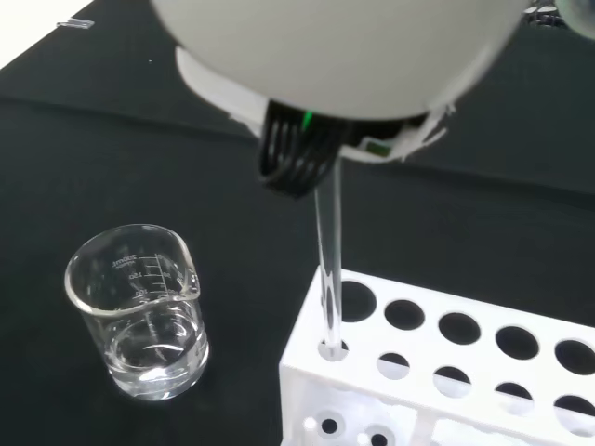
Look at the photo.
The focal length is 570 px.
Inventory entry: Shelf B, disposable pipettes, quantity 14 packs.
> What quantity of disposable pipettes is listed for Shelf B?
The entry lists 14 packs of disposable pipettes.
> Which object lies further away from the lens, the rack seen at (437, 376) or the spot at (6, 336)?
the spot at (6, 336)
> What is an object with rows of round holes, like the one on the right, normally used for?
It is normally used to hold test tubes upright.
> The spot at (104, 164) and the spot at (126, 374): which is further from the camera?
the spot at (104, 164)
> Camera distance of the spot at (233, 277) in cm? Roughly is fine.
approx. 44 cm
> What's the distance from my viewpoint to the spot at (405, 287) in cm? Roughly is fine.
approx. 33 cm
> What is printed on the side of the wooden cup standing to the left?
The cup is glass, not wooden, and it has white graduation markings printed on its side.
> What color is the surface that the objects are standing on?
Black
